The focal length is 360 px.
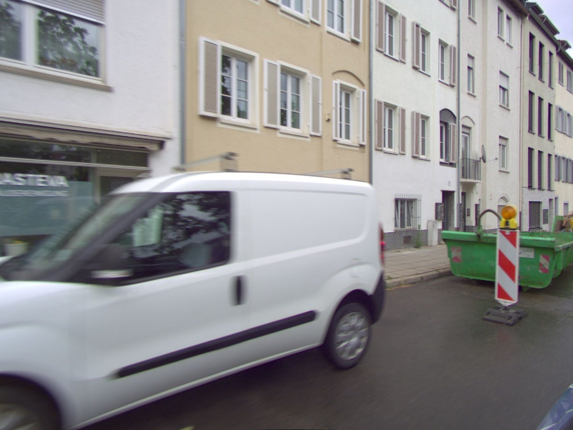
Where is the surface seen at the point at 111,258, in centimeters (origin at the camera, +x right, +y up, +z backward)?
(-167, -40, -345)

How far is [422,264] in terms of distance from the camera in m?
9.43

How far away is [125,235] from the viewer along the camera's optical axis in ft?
7.21

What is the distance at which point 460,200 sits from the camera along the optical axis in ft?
53.1

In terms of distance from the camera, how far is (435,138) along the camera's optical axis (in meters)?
14.3

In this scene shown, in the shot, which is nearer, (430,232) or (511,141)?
(430,232)

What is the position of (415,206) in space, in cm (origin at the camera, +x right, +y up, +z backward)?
(502, 32, -1374)

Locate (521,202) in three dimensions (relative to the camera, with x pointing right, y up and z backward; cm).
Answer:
(1345, 67, -1999)

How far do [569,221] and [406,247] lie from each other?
6401 millimetres

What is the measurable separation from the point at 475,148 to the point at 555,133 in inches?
452

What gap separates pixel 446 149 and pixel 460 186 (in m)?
1.75

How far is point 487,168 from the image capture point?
56.3 ft

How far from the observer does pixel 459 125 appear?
15552 millimetres

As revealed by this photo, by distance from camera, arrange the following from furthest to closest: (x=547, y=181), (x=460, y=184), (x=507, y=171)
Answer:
(x=547, y=181) → (x=507, y=171) → (x=460, y=184)

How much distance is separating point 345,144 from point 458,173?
7331mm

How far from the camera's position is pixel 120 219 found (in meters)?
2.25

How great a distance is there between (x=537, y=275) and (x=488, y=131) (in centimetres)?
1270

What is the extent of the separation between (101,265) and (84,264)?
0.49ft

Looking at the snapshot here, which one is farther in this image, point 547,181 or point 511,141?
point 547,181

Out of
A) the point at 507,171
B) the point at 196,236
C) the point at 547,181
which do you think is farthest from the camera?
the point at 547,181

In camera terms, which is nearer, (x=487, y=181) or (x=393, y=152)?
(x=393, y=152)

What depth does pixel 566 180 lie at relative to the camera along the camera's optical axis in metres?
26.0

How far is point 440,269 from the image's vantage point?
8.82 meters
